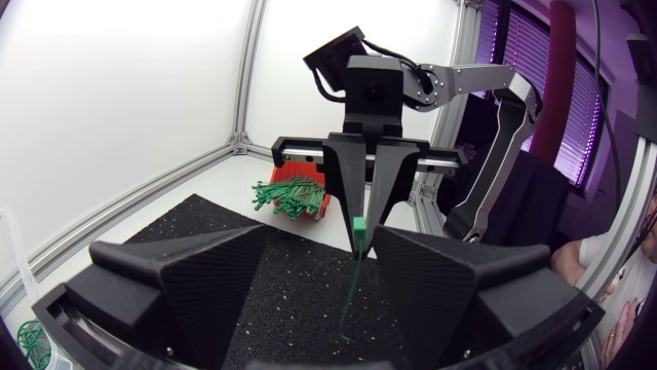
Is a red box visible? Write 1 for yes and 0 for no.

1

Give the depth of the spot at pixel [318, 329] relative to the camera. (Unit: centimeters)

I'd say 29 centimeters.

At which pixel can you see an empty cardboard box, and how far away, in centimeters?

I can't find the empty cardboard box in this picture.

